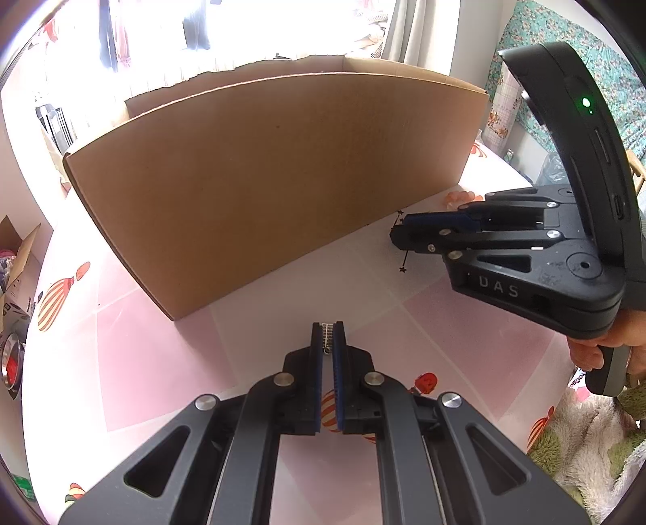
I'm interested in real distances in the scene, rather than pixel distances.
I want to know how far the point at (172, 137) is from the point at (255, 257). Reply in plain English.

About 8.9cm, straight-line.

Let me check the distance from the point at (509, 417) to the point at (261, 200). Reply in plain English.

It's about 19.4cm.

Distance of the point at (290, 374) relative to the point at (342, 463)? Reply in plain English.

That's roughly 6.3cm.

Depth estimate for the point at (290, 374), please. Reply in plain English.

Roughly 8.1cm.

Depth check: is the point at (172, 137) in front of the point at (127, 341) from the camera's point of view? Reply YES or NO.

YES

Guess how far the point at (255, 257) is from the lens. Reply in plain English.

The depth is 14.7cm.

